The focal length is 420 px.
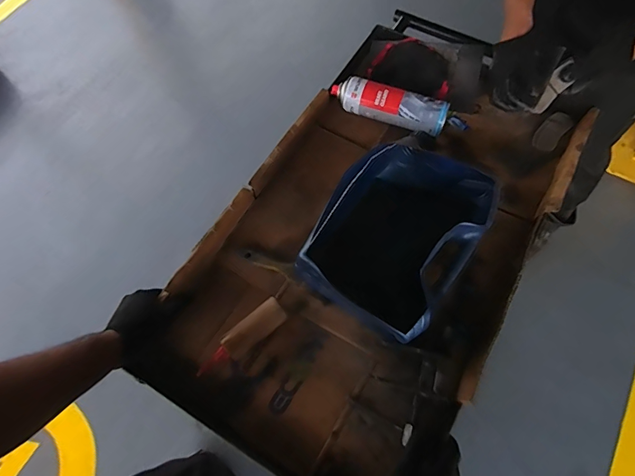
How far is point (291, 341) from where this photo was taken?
66.3cm

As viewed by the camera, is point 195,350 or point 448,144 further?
point 448,144

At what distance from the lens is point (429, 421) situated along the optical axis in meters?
0.567

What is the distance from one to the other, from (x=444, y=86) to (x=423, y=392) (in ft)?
1.930

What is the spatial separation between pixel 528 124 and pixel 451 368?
493mm

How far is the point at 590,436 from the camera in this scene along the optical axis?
51.59 inches

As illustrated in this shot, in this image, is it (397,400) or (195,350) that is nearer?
(397,400)

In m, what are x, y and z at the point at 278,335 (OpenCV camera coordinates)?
(-0.062, 0.156, 0.669)

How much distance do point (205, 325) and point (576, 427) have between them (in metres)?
1.342

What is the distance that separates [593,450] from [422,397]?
1.111 meters

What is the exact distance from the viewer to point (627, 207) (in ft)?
5.414

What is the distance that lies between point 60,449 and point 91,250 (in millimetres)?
857

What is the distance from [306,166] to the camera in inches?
30.56

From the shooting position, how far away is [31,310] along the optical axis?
1987 millimetres

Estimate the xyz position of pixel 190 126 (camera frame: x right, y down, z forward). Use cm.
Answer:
(-60.3, -53.6, 201.9)

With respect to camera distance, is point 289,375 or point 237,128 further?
point 237,128

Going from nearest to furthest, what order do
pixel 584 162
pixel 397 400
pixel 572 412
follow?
1. pixel 397 400
2. pixel 584 162
3. pixel 572 412

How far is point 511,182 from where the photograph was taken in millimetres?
746

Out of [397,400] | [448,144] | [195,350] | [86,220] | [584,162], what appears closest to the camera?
[397,400]

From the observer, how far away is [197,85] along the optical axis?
2068mm

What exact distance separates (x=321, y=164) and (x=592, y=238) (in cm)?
148.6

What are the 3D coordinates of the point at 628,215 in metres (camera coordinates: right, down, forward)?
(1.268, -0.091, 1.633)

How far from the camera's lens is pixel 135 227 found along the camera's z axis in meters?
2.013
